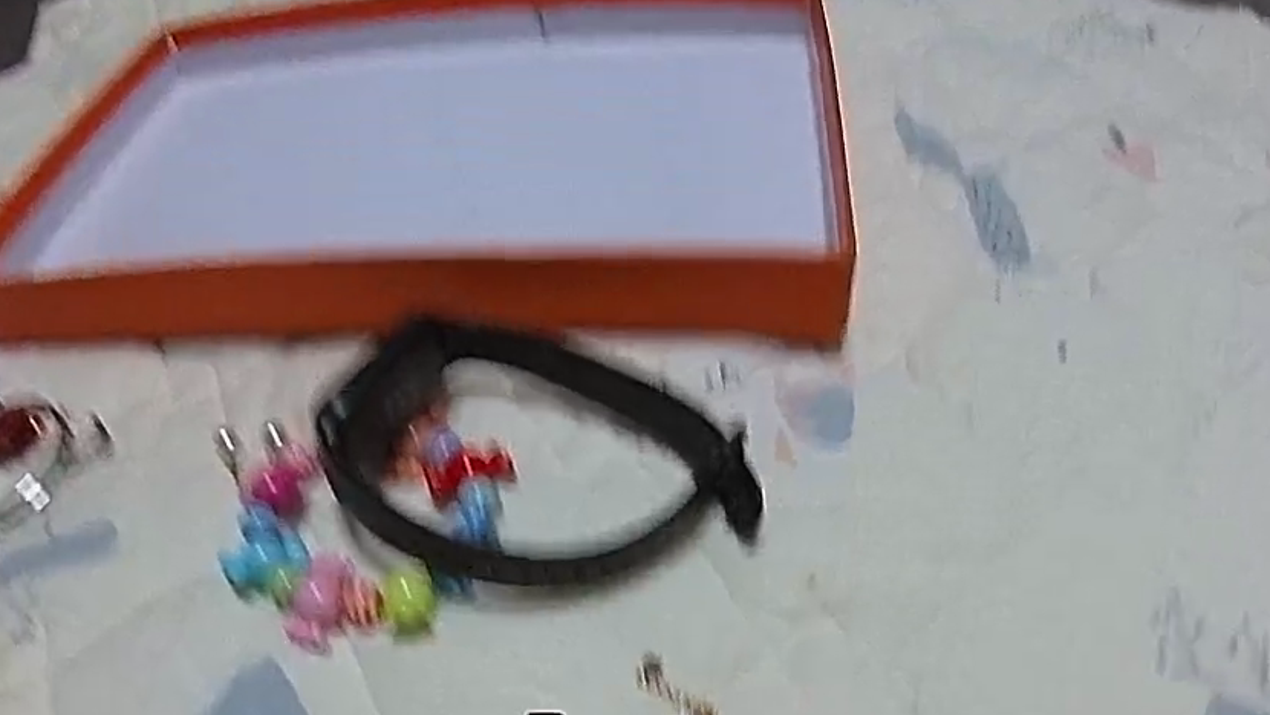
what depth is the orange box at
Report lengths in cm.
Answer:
29.9 centimeters
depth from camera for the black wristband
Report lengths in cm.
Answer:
20.3 centimeters
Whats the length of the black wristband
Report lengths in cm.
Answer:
9.9 centimeters
